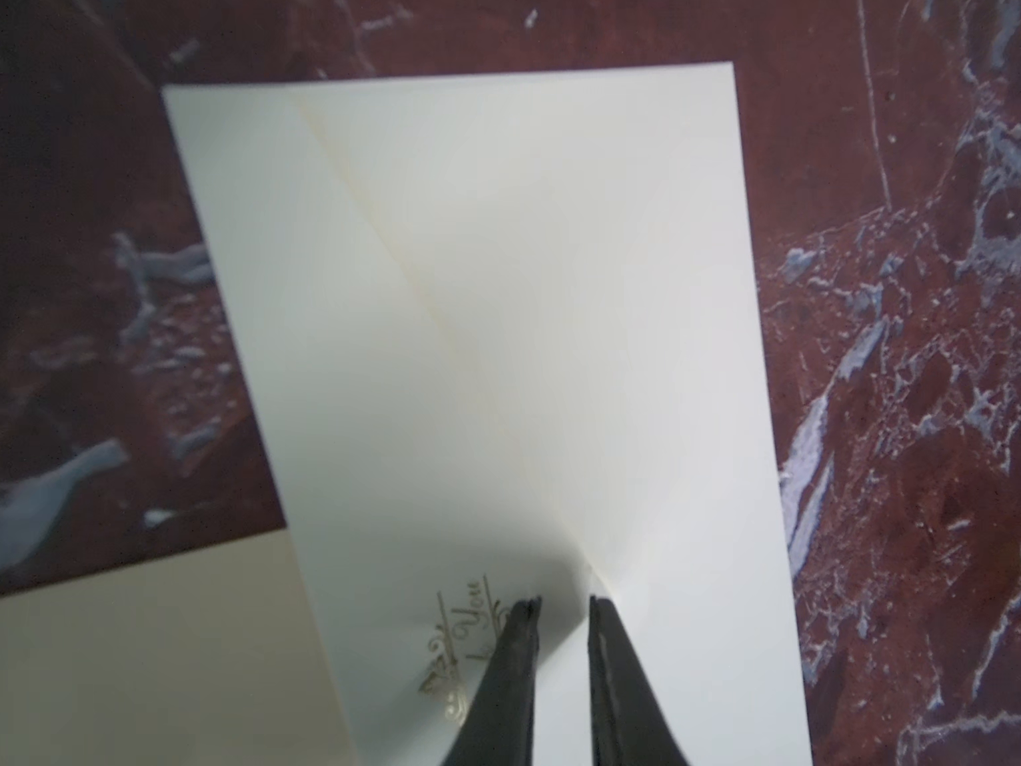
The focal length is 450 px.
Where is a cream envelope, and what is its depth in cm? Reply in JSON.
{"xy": [512, 276], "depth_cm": 9.4}
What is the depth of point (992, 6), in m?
0.130
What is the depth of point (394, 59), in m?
0.084
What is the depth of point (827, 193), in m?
0.117
